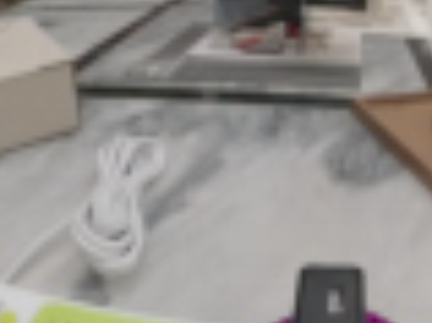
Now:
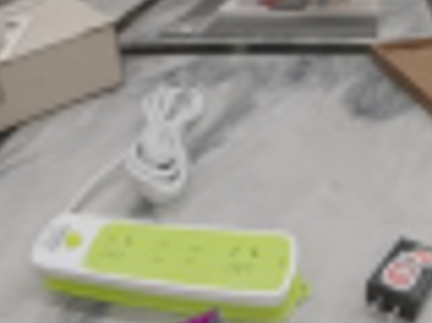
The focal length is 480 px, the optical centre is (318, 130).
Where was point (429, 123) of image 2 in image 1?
[419, 190]
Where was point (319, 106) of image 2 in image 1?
[296, 167]
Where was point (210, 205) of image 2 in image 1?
[168, 284]
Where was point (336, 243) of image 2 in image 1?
out of view
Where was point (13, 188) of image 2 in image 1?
out of view
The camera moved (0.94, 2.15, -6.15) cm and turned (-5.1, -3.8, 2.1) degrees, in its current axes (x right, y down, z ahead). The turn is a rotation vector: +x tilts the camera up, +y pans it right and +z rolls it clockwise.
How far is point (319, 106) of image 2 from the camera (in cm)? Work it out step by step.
Same point in image 1: (296, 167)
Lens distortion: small
Corrected for the turn = (296, 167) rotated by (5.1, 3.8, -2.1) degrees = (328, 124)
Disparity in y = 124 - 106 = 18 px
Pixels from centre = 124 - 130 = -6 px
Depth = (focal length * move down - pixels from centre * move ahead) / disparity = (480 * 2.15 - (-6) * (-6.15)) / 18 = (1032 - 36.9) / 18 = 995.1 / 18 = 55.3 cm
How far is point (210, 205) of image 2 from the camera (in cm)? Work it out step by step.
Same point in image 1: (168, 284)
Lens distortion: too large to triangulate
Depth ~ 40.1 cm
